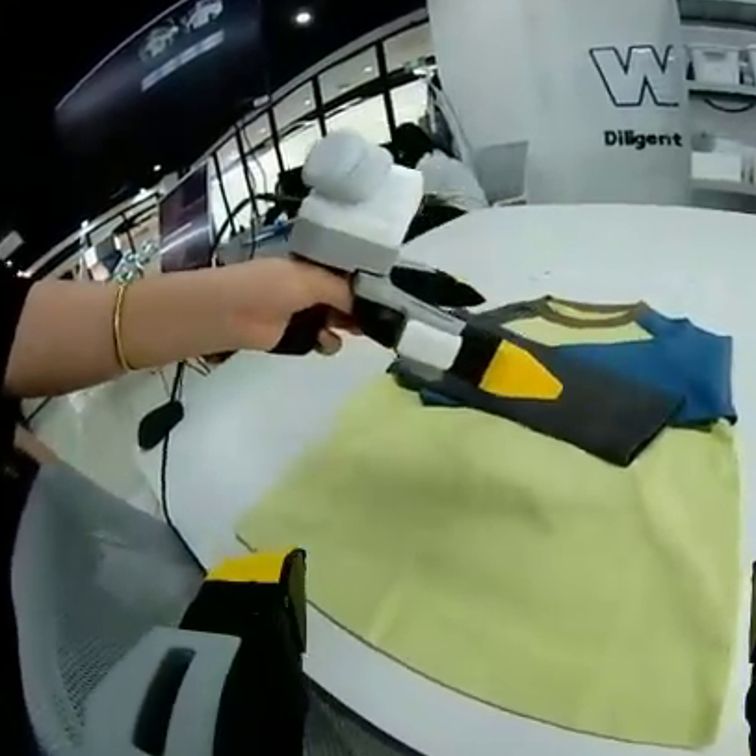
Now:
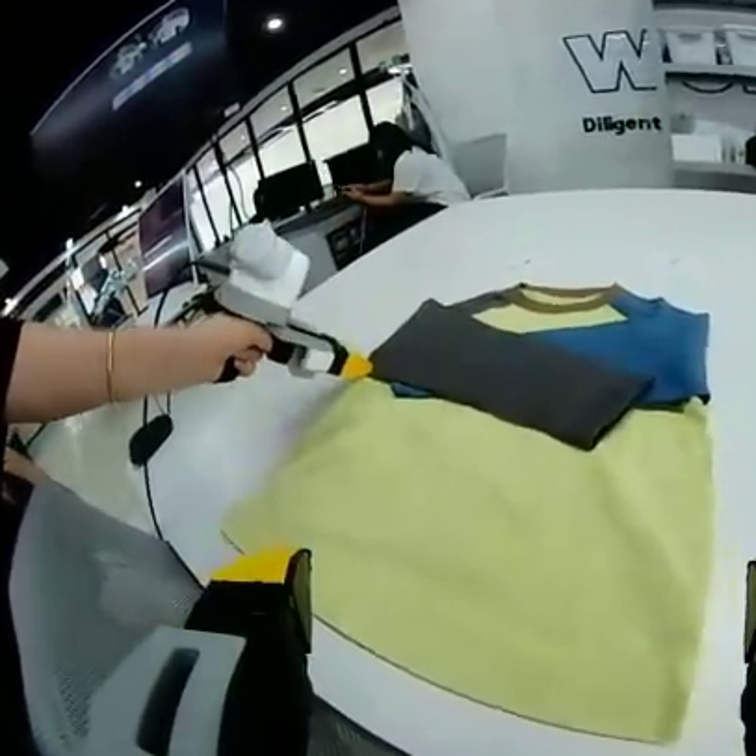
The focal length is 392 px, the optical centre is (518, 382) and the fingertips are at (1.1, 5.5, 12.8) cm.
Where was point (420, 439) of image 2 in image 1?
[448, 447]
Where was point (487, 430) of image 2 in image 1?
[518, 441]
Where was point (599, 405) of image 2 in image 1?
[634, 423]
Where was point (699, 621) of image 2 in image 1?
[730, 637]
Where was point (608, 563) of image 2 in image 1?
[640, 578]
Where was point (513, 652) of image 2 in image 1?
[543, 661]
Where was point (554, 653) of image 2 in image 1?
[585, 663]
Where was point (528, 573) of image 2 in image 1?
[560, 584]
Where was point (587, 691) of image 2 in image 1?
[619, 701]
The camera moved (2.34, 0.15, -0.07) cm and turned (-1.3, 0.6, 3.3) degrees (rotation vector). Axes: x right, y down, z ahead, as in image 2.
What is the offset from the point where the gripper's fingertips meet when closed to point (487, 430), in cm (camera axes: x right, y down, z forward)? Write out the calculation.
In image 1: (518, 441)
Lens distortion: small
Without the rotation = (518, 441) rotated by (1.3, -0.6, -3.3) degrees = (517, 432)
Parallax in x = 517 - 487 = 30 px
Pixels from centre = 517 - 518 = -1 px
Depth = (focal length * move right - pixels from centre * move ahead) / parallax = (392 * 2.34 - (-1) * (-0.07)) / 30 = (917.28 - 0.07) / 30 = 917.21 / 30 = 30.6 cm
Right of the camera = (x - centre x) * depth / focal length = (487 - 518) * 30.6 / 392 = -2.4 cm
Down from the camera = (y - centre y) * depth / focal length = (430 - 382) * 30.6 / 392 = 3.7 cm
Offset = (right, down, depth) - fingertips = (-2.4, 3.7, 30.6) - (1.1, 5.5, 12.8) = (-3.5, -1.8, 17.8) cm
Is that point where the fingertips would close? no
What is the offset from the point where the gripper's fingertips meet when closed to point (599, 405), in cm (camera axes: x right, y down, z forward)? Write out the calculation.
In image 1: (634, 423)
Lens distortion: too large to triangulate
Depth by eye: about 30.3 cm
Right of the camera = (x - centre x) * depth / focal length = (599 - 518) * 30.3 / 392 = 6.3 cm
Down from the camera = (y - centre y) * depth / focal length = (405 - 382) * 30.3 / 392 = 1.8 cm
Offset = (right, down, depth) - fingertips = (6.3, 1.8, 30.3) - (1.1, 5.5, 12.8) = (5.2, -3.7, 17.5) cm
Is that point where the fingertips would close? no
